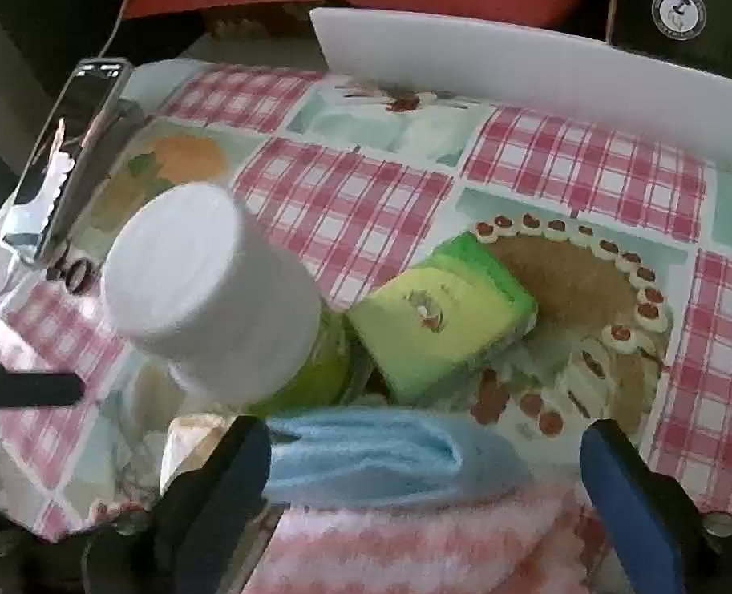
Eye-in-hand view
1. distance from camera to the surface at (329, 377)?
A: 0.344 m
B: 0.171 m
B
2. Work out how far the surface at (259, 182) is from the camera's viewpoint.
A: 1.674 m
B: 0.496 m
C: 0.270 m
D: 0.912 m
C
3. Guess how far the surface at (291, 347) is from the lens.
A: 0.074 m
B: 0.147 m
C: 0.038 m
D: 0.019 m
B
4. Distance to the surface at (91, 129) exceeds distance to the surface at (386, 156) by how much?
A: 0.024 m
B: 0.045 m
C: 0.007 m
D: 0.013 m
B
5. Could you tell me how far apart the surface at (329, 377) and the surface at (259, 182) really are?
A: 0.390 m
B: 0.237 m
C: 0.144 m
C
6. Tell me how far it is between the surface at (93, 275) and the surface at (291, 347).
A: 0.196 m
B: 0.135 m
A
